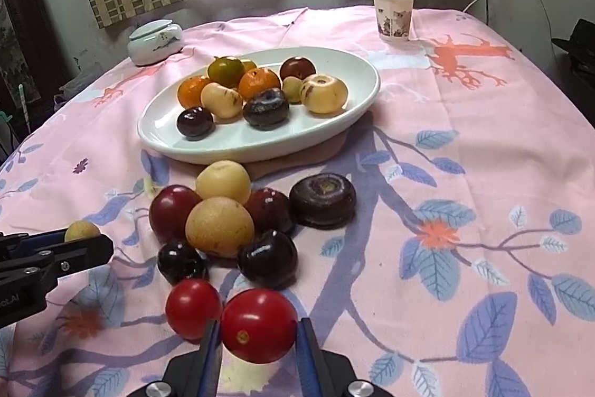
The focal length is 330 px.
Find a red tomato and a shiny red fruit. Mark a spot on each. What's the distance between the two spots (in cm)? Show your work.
Red tomato: pixel (257, 322), depth ≈ 11.3 cm
Shiny red fruit: pixel (169, 210), depth ≈ 20.5 cm
Gap in the image plane ≈ 7.7 cm
Depth gap = 20.5 - 11.3 = 9.2 cm
Straight-line distance = sqrt(gap in the image plane^2 + depth gap^2) = sqrt(7.7^2 + 9.2^2) = 12.0 cm
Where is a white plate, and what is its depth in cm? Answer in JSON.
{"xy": [301, 134], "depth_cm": 22.6}
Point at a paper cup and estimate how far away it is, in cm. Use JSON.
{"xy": [392, 7], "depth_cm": 37.9}
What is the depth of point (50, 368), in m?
0.159
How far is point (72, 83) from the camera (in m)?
0.994
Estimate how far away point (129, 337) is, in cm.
18.0
